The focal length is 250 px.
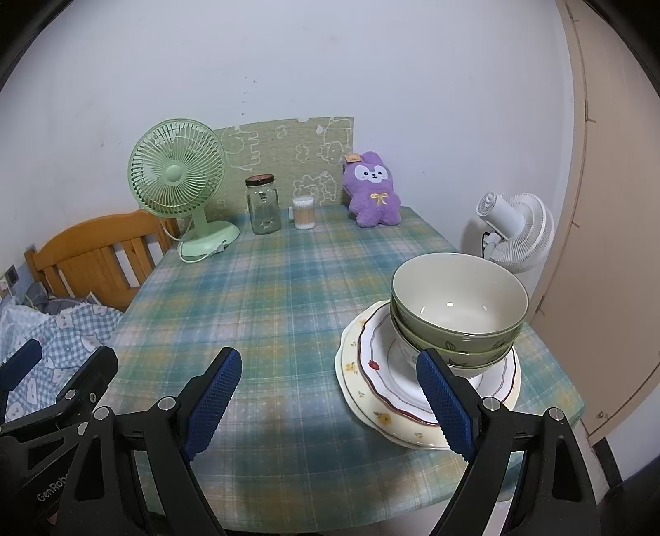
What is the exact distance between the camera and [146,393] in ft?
0.807

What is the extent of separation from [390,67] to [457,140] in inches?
12.43

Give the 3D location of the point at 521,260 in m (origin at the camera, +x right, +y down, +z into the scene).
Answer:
(0.576, -0.067, 0.599)

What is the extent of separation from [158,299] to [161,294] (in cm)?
1.7

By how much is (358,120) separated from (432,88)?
0.875 ft

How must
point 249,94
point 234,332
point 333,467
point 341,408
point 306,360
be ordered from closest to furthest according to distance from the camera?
point 333,467 < point 341,408 < point 306,360 < point 234,332 < point 249,94

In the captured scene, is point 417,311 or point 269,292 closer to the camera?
point 417,311

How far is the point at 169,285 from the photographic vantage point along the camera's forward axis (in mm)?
448

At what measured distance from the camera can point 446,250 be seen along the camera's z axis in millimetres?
518

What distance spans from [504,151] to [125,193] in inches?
51.19

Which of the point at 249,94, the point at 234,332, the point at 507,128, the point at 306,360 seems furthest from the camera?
the point at 507,128

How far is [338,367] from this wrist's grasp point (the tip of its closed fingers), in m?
0.131

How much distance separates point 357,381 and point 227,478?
6.51 inches

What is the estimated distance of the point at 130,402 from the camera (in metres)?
0.231

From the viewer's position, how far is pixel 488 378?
215 mm

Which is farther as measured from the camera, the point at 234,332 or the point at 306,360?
the point at 234,332

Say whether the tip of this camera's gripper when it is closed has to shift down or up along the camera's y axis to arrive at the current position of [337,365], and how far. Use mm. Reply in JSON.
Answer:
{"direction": "down", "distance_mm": 48}

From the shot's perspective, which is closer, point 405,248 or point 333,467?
point 333,467

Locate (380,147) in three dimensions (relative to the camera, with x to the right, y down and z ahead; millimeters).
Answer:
(150, -389, 651)

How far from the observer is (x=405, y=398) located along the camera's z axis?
0.212 metres

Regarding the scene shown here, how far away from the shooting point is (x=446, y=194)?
0.757m

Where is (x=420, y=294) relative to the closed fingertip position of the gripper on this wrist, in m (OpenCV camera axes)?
(0.088, -0.025, 0.106)

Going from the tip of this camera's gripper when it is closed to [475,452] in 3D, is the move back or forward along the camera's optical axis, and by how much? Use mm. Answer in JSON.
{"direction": "back", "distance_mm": 75}

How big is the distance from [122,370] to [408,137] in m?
0.864

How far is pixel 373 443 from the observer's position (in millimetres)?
212

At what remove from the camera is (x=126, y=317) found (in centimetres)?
36.6

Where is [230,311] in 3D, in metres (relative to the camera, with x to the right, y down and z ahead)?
(-0.154, 0.045, 0.381)
